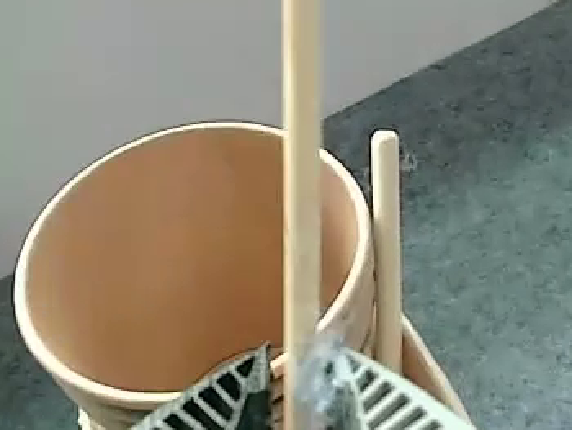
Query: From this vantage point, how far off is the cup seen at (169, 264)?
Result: 20.3 cm
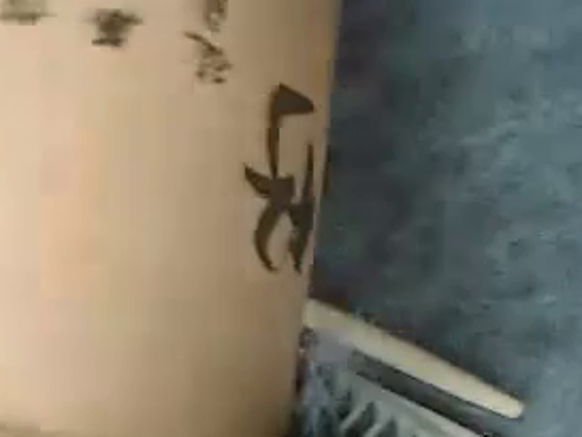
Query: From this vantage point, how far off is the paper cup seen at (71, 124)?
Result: 9.9 cm
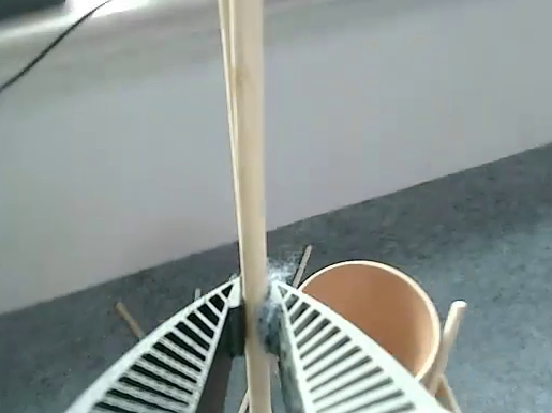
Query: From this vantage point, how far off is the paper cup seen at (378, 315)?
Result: 27.6 cm
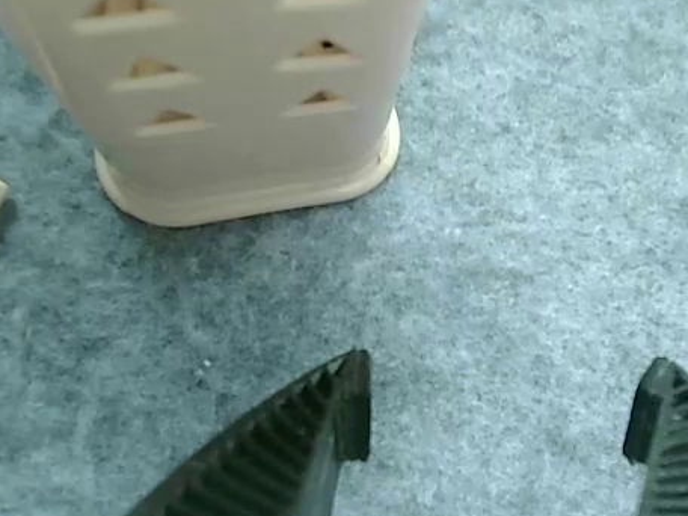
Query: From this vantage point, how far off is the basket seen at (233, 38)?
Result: 10.8 cm
